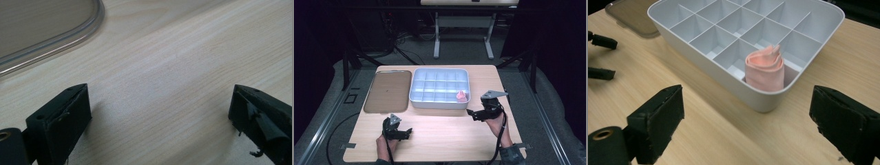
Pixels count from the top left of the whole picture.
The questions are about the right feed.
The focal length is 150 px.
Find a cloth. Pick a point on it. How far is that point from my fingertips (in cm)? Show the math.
Where the fingertips would meet: pixel (745, 91), depth ≈ 11.2 cm
Cloth: pixel (765, 71), depth ≈ 19.5 cm
Forward = object depth - fingertip depth = 19.5 - 11.2 = 8.3 cm
Right of the fingertips ≈ 3.2 cm
Down from the fingertips ≈ -2.1 cm
Straight-line distance = √(forward² + right² + down²) = √(8.3² + 3.2² + (-2.1)²) = 9.1 cm
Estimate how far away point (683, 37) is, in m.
0.33
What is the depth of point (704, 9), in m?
0.33
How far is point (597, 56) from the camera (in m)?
0.34
